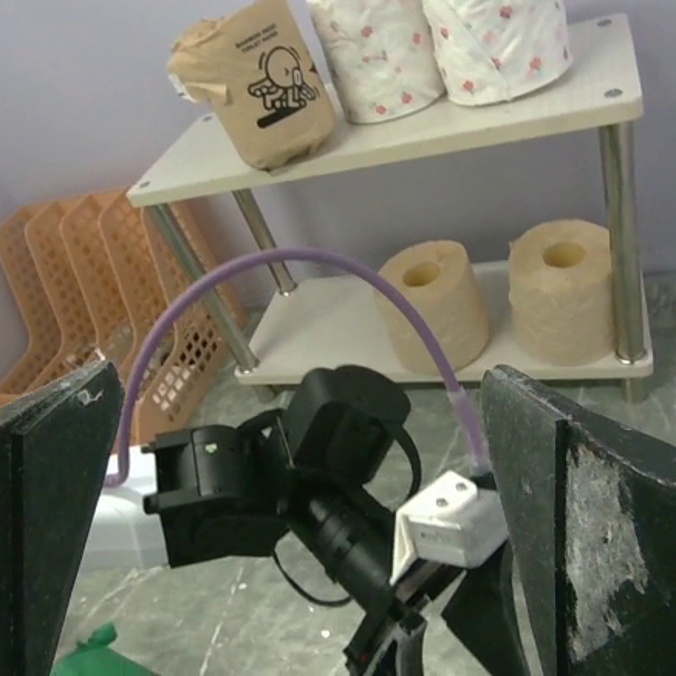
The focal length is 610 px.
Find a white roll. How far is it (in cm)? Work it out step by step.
Pixel: (372, 30)
Edge pixels: (326, 57), (427, 28)
Span in the image = sqrt((427 - 326)^2 + (57 - 28)^2) = 105 px
Actual span: about 9.2 cm
Distance = focal length * actual span / span in the image = 610 * 9.2 / 105 = 53.4 cm
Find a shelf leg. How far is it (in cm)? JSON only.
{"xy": [616, 138], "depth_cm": 46.8}
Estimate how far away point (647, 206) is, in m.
0.737
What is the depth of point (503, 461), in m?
0.129
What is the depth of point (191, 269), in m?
0.714
